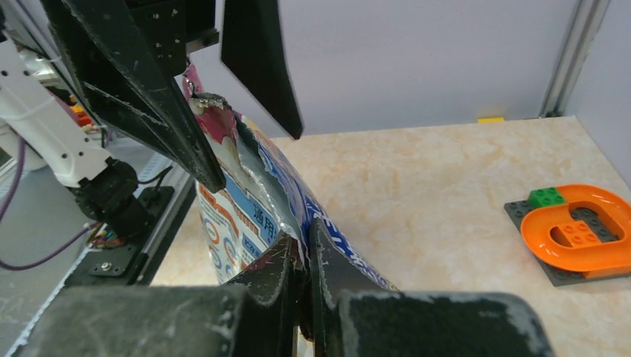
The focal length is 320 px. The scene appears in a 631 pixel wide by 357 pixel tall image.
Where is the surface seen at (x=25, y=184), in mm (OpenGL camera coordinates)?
(-709, -8, -777)

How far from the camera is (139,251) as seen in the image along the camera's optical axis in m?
0.540

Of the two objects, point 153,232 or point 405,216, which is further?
point 153,232

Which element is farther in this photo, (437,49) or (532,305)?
(437,49)

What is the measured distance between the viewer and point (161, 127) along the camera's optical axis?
0.157 m

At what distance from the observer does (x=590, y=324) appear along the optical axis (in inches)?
13.66

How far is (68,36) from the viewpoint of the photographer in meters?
0.130

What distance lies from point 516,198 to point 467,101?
0.263 meters

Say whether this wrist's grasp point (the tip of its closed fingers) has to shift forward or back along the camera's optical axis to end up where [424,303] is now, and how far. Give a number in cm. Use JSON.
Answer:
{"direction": "back", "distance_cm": 11.6}

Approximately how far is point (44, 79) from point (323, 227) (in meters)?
0.739

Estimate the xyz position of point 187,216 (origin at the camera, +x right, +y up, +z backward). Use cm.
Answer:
(-23.4, -6.4, -58.7)

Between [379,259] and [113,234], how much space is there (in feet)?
1.519

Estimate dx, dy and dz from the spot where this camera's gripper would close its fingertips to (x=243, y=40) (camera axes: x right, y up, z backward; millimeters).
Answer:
(-36, 98, -29)

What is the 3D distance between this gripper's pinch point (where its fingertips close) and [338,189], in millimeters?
418

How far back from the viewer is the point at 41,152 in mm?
430

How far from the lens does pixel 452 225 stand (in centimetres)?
46.9

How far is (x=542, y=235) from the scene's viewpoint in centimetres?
40.1

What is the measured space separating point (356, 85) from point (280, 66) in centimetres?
52.7

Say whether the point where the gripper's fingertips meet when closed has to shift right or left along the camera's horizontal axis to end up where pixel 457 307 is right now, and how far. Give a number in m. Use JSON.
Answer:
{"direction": "right", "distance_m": 0.018}

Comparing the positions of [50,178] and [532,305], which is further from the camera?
[50,178]

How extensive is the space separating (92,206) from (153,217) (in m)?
0.114

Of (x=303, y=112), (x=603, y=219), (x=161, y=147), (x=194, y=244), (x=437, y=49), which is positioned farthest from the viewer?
(x=303, y=112)

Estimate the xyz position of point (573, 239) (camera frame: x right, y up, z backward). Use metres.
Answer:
(0.312, -0.072, -0.385)

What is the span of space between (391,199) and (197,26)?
1.329 feet

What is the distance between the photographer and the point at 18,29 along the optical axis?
1.926ft

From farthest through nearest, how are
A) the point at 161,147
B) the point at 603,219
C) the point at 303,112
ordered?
the point at 303,112 > the point at 603,219 > the point at 161,147

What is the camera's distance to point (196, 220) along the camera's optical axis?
575 mm
